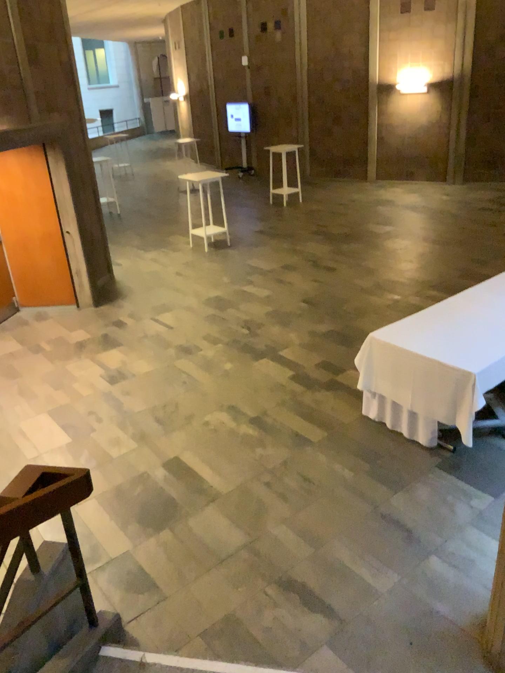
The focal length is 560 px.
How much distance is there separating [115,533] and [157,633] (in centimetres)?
80

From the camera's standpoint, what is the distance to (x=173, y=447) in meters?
4.31

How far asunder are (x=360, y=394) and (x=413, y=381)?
0.64 meters

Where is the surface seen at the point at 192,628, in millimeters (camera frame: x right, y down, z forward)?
(-303, 1527, 2867)

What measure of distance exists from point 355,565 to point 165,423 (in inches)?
79.3

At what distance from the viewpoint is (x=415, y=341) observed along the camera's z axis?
405cm

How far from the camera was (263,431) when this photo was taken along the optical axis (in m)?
4.42

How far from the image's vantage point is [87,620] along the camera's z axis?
2.72 meters

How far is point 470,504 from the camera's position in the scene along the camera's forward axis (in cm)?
352

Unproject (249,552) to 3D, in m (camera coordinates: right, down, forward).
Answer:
(-0.01, 1.31, 3.30)

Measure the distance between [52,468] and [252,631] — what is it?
4.23 ft

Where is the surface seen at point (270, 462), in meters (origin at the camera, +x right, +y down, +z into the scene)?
(0.14, 0.96, 4.05)

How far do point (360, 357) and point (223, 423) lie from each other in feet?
3.99

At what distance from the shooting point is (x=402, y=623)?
281cm

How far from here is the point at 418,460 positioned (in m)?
3.98

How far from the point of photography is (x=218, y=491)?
381 cm

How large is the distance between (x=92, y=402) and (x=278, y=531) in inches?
89.7

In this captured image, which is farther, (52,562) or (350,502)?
(350,502)

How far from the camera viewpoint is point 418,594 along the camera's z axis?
296 cm
